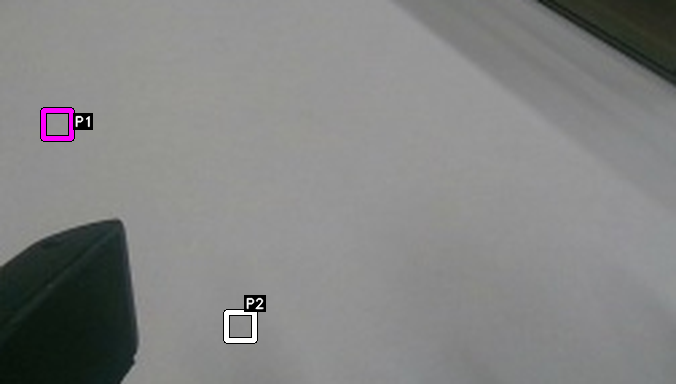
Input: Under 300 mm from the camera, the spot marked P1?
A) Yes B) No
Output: A) Yes
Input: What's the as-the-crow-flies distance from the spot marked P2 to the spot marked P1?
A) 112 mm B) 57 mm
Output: A) 112 mm
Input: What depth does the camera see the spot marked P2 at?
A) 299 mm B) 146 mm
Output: B) 146 mm
